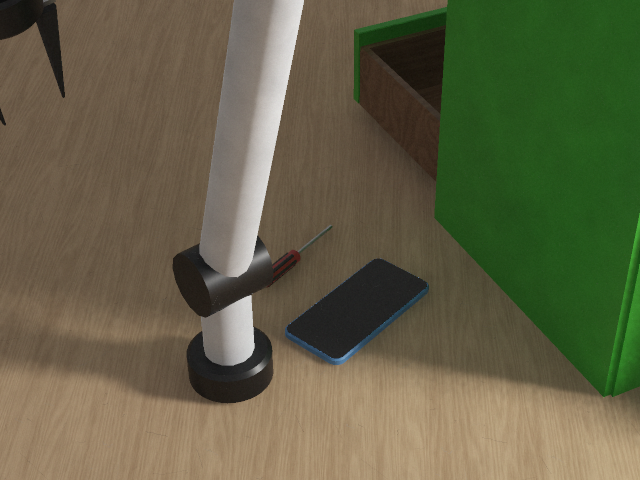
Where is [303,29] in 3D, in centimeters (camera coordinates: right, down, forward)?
(-2.3, -28.9, 161.2)

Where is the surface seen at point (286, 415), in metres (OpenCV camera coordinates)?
(-0.030, 0.156, 1.046)

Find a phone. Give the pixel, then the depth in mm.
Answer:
(356, 311), 1142 mm

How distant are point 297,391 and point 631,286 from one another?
12.22 inches

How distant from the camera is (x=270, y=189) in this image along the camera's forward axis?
4.321ft

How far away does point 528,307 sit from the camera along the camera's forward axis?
3.735ft

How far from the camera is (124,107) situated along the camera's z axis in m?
1.458

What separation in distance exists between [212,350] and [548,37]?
0.396m

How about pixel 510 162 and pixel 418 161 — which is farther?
pixel 418 161

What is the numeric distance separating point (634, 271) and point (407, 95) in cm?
41.4

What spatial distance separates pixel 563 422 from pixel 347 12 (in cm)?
79.9

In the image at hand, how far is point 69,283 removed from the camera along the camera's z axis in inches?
46.95

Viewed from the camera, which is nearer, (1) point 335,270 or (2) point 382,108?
(1) point 335,270

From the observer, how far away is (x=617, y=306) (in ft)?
3.271

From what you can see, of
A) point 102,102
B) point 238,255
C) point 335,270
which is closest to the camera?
point 238,255

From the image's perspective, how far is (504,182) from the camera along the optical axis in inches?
43.79

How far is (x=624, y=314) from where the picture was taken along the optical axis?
3.282 ft

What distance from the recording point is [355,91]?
4.673ft
